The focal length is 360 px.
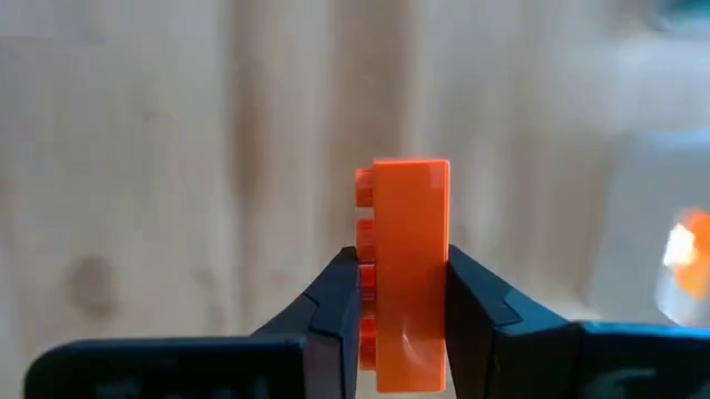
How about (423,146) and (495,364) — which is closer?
(495,364)

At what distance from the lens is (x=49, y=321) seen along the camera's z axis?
0.547 ft

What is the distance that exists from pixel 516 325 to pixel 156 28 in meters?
0.172

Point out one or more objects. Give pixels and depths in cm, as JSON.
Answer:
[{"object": "red-orange block", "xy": [409, 272], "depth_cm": 9.0}]

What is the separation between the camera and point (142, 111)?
15.6 centimetres

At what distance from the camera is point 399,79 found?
0.594 feet

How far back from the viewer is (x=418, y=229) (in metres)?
0.089

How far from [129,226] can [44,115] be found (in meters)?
0.056

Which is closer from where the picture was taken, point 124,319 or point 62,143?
point 62,143

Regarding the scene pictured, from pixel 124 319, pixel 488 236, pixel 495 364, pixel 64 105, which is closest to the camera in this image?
pixel 495 364

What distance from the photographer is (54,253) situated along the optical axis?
0.160 metres

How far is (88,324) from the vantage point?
171 mm

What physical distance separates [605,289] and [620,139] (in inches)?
4.08

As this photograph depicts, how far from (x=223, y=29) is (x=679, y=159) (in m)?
0.288

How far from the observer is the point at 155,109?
0.157m

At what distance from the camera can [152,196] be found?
16.5 cm

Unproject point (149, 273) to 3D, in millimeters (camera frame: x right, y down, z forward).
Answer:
(-103, 35, 173)

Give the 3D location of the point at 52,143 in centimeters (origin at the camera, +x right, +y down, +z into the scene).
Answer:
(-13.1, -2.4, 15.1)
